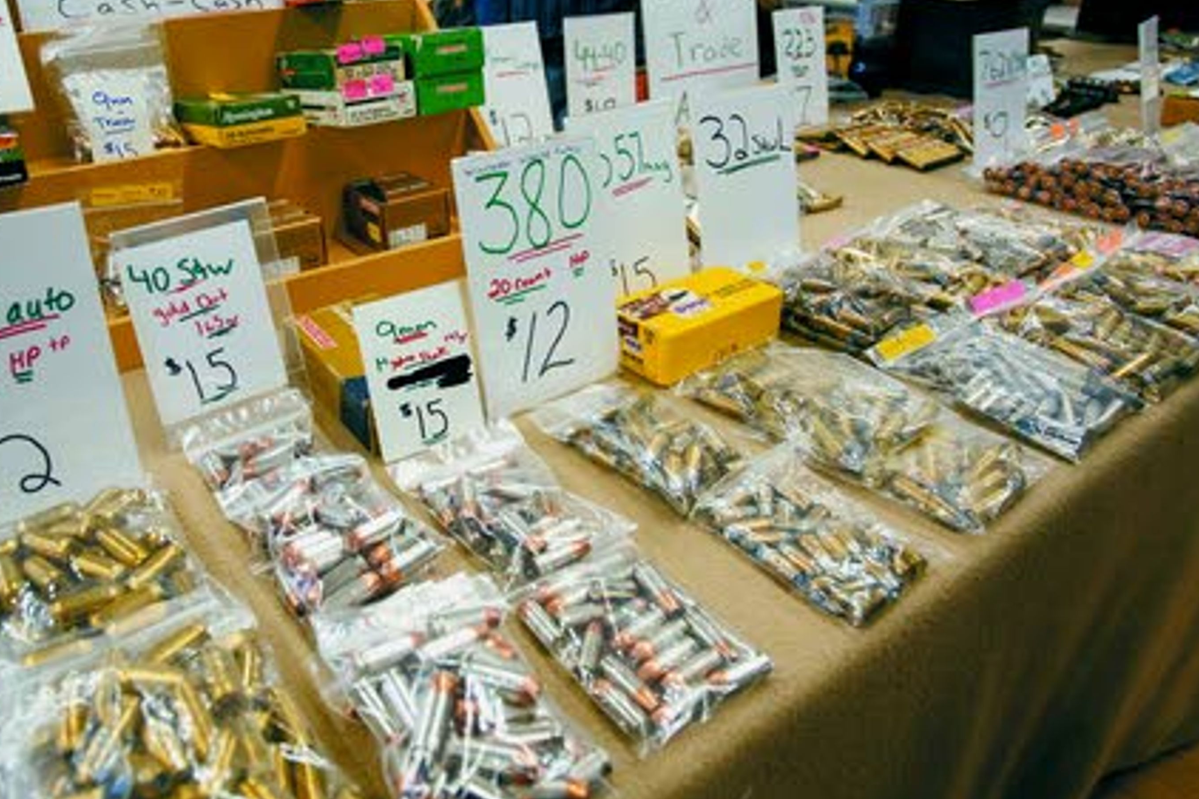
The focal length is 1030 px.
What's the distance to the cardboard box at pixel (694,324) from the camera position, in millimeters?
727 mm.
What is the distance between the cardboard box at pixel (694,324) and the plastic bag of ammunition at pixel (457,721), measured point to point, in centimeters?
35.0 cm.
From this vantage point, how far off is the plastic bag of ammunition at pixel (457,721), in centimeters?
46.3 cm.
